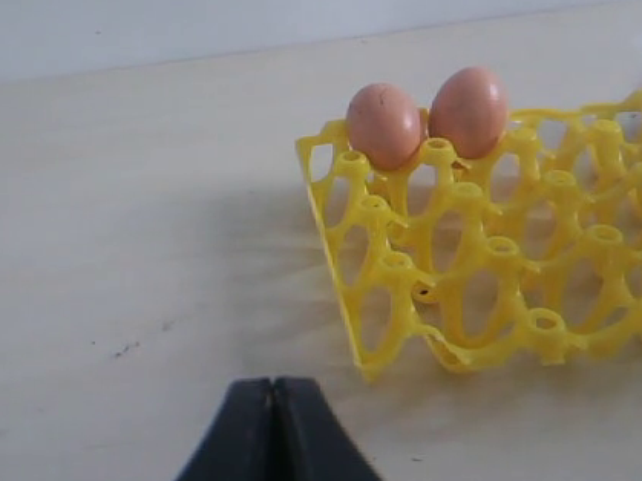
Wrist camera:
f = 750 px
**At what distance from the camera does the table at pixel (8, 284) appear, in centimetres? Just the number.**
41.1

**At what distance from the camera does the spot at pixel (592, 121) appear, in centimetres? Just the number.**
45.1

**At what distance from the camera does the spot at pixel (127, 167) appear, in centimetres? Just the number.**
51.4

**At what distance from the camera does the spot at pixel (109, 247) appear, in centimetres? Just the number.**
43.7

**At what distance from the camera does the spot at pixel (190, 376) appear, in centimetres? Just the number.**
35.4

**At what distance from the camera does the spot at pixel (625, 193) appear, in centimetres? Just the number.**
40.8

**distance from camera to the spot at pixel (417, 445), in centimetres? Just the number.**
32.0

